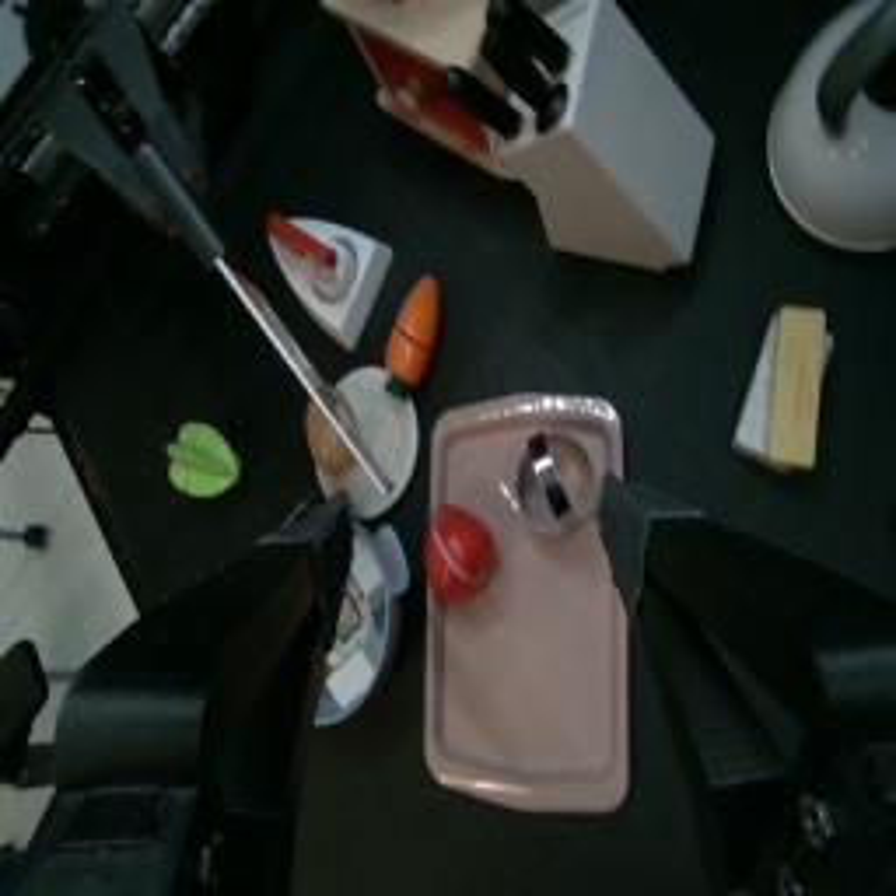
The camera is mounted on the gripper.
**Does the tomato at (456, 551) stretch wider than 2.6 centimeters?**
yes

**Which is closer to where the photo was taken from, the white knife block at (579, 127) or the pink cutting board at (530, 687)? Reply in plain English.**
Of the white knife block at (579, 127) and the pink cutting board at (530, 687), the one in front from the camera's view is the white knife block.

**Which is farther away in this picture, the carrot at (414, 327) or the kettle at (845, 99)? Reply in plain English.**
Depth comparison of the carrot at (414, 327) and the kettle at (845, 99): the farther is the carrot.

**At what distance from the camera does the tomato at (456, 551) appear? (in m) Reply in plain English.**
The estimated depth of the tomato at (456, 551) from the camera is 0.392 meters.

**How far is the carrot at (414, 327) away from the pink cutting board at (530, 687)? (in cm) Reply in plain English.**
The direct distance between the carrot at (414, 327) and the pink cutting board at (530, 687) works out to 22.8 centimeters.

